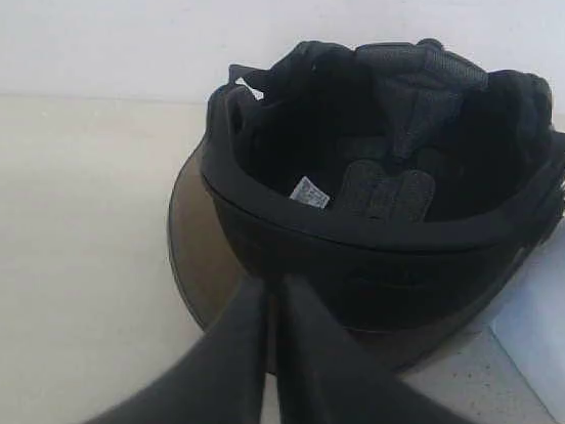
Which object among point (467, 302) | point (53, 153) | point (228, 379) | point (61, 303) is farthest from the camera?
point (53, 153)

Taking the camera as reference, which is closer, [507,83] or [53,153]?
[507,83]

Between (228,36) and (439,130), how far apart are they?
0.329 meters

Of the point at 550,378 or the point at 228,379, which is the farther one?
the point at 550,378

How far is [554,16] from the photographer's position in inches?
25.99

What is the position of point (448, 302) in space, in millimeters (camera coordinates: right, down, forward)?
(84, 46, 258)

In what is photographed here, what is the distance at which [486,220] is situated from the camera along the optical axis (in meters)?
0.248

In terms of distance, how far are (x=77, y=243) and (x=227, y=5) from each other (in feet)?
1.148

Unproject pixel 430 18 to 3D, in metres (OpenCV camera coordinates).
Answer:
(0.188, -0.246, 0.644)

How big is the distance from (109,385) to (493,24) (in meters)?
0.622

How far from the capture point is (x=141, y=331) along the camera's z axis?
13.70 inches

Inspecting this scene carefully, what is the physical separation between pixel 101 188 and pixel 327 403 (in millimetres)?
463

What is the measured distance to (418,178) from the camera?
0.433 metres

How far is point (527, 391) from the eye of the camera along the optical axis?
1.108 feet

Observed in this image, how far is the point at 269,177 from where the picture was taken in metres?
0.421

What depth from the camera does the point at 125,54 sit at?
2.065 feet

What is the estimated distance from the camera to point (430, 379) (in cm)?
33.8

